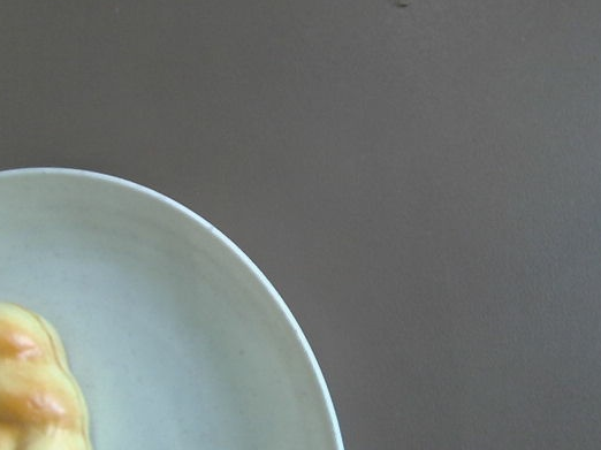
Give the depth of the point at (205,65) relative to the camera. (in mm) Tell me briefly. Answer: Along the camera's viewing axis, the point at (205,65) is 205 mm out.
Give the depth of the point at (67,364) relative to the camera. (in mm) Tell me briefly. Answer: Along the camera's viewing axis, the point at (67,364) is 188 mm out.
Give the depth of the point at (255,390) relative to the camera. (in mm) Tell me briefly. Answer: Along the camera's viewing axis, the point at (255,390) is 184 mm out.
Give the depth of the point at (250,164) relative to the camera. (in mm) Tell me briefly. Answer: Along the camera's viewing axis, the point at (250,164) is 197 mm out.
